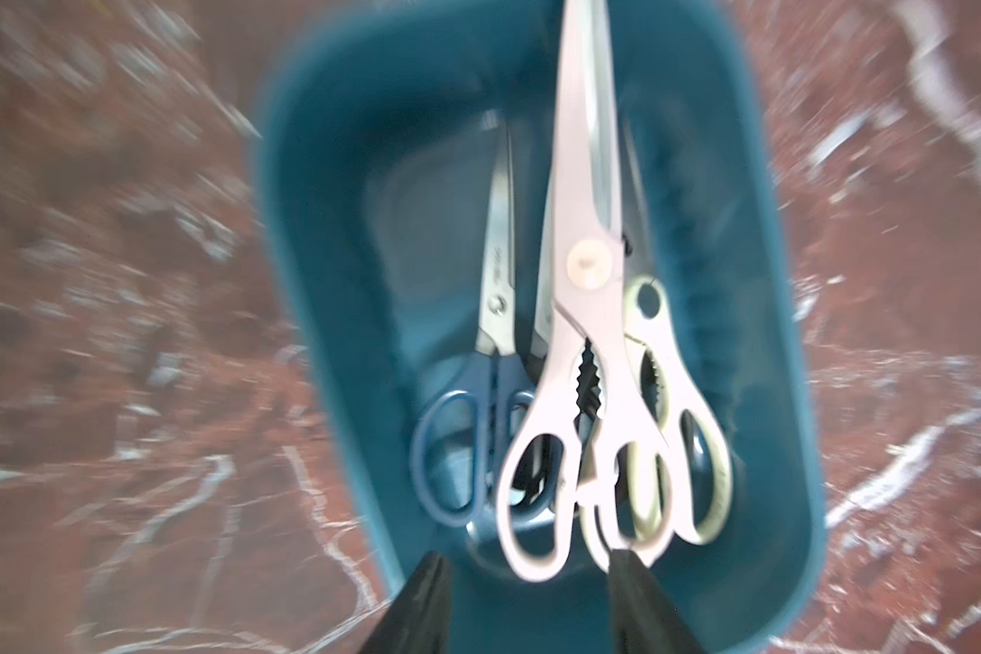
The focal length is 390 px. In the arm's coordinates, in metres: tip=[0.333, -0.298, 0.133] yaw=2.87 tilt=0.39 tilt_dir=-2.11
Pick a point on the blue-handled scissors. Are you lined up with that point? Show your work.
Blue-handled scissors: pixel (491, 381)
Where the gripper would land: (510, 458)
Offset right in the image: about -0.007 m
Offset up in the image: about 0.027 m
Image right, in the arm's axes = (cos(yaw), sin(yaw)) = (cos(2.87), sin(2.87)) = (-0.963, 0.268)
Image up, in the arm's axes = (-sin(yaw), cos(yaw)) = (-0.268, -0.963)
Move = offset right * image right + offset up * image up = -0.007 * (-0.963, 0.268) + 0.027 * (-0.268, -0.963) = (0.000, -0.028) m
Target = tip + move = (0.333, -0.298) + (0.000, -0.028) = (0.333, -0.326) m
Distance to move = sqrt(0.000^2 + (-0.028)^2) = 0.028 m
Lined up (within 0.02 m)? 0.028 >= 0.02, so no
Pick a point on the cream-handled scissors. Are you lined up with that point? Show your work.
Cream-handled scissors: pixel (585, 135)
Where the gripper would land: (510, 458)
Offset right in the image: about 0.024 m
Offset up in the image: about 0.109 m
Image right, in the arm's axes = (cos(yaw), sin(yaw)) = (cos(2.87), sin(2.87)) = (-0.963, 0.268)
Image up, in the arm's axes = (-sin(yaw), cos(yaw)) = (-0.268, -0.963)
Move = offset right * image right + offset up * image up = 0.024 * (-0.963, 0.268) + 0.109 * (-0.268, -0.963) = (-0.052, -0.099) m
Target = tip + move = (0.333, -0.298) + (-0.052, -0.099) = (0.281, -0.397) m
Distance to move = sqrt((-0.052)^2 + (-0.099)^2) = 0.112 m
Lined up (within 0.02 m)? 0.112 >= 0.02, so no
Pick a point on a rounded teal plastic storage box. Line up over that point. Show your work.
Rounded teal plastic storage box: pixel (375, 152)
Where the gripper would land: (510, 458)
Offset right in the image: about -0.056 m
Offset up in the image: about 0.122 m
Image right, in the arm's axes = (cos(yaw), sin(yaw)) = (cos(2.87), sin(2.87)) = (-0.963, 0.268)
Image up, in the arm's axes = (-sin(yaw), cos(yaw)) = (-0.268, -0.963)
Move = offset right * image right + offset up * image up = -0.056 * (-0.963, 0.268) + 0.122 * (-0.268, -0.963) = (0.021, -0.132) m
Target = tip + move = (0.333, -0.298) + (0.021, -0.132) = (0.354, -0.430) m
Distance to move = sqrt(0.021^2 + (-0.132)^2) = 0.134 m
Lined up before the move (within 0.02 m)? 0.134 >= 0.02, so no
